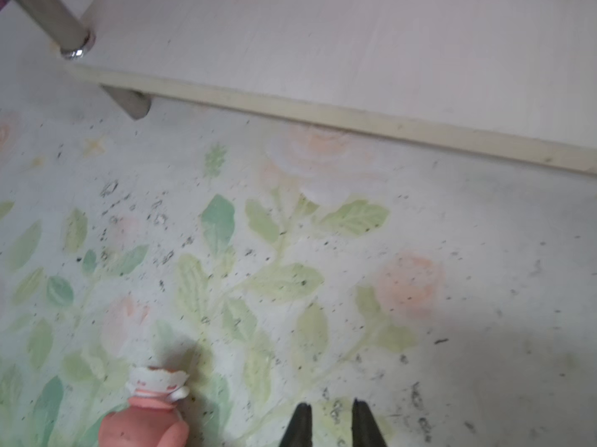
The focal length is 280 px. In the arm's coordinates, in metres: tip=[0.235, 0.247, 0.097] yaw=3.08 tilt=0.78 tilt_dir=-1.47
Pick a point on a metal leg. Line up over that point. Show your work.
Metal leg: at (68, 26)
Where the gripper would land: (350, 385)
Gap right in the image ~ -0.205 m
Gap up in the image ~ 0.247 m
Image right, in the arm's axes = (cos(yaw), sin(yaw)) = (cos(3.08), sin(3.08)) = (-0.998, 0.062)
Image up, in the arm's axes = (-sin(yaw), cos(yaw)) = (-0.062, -0.998)
Move = gap right * image right + gap up * image up = -0.205 * (-0.998, 0.062) + 0.247 * (-0.062, -0.998) = (0.189, -0.259) m
New position = tip + move = (0.235, 0.247) + (0.189, -0.259) = (0.424, -0.012) m
Length of the move = sqrt(0.189**2 + (-0.259)**2) = 0.321 m
Lined up before the move (within 0.02 m)? 0.321 >= 0.02, so no
